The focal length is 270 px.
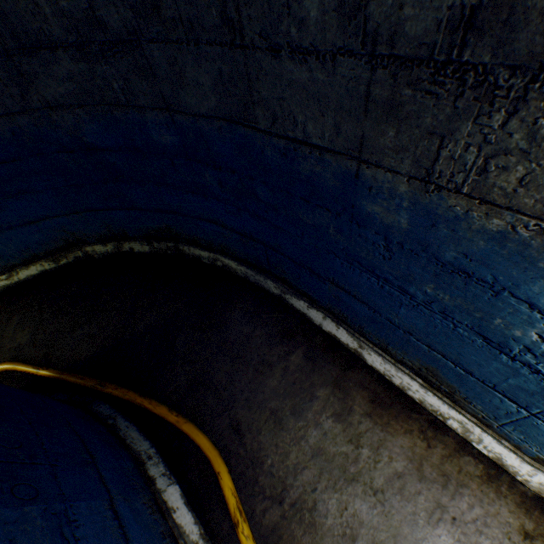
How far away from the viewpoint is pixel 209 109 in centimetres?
152

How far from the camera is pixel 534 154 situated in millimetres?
706

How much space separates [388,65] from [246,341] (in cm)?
211

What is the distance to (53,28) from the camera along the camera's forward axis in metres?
1.63

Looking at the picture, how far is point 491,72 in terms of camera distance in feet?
2.19

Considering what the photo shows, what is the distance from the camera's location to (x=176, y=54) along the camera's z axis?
139 cm

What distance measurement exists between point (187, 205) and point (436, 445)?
264cm

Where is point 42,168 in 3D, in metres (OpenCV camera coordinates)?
(-2.14, -0.96, 2.54)

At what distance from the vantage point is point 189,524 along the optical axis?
5.43 feet

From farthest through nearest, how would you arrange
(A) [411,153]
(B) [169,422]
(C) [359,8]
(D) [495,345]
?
1. (B) [169,422]
2. (D) [495,345]
3. (A) [411,153]
4. (C) [359,8]

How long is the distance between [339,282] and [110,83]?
201 centimetres

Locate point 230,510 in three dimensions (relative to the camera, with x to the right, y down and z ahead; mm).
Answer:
(-256, 1479, 1688)

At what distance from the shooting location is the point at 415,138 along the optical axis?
89 cm

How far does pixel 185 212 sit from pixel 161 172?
0.41 meters

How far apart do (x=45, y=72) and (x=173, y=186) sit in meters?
1.07

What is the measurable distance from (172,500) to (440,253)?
2.11 m

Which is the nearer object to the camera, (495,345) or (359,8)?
(359,8)

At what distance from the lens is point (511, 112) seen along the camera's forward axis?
0.69m

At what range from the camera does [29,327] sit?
2865mm

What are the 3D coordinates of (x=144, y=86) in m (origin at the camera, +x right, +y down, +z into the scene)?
(-0.78, -1.15, 1.68)

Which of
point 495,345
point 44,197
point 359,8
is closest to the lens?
point 359,8

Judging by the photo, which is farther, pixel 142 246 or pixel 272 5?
pixel 142 246
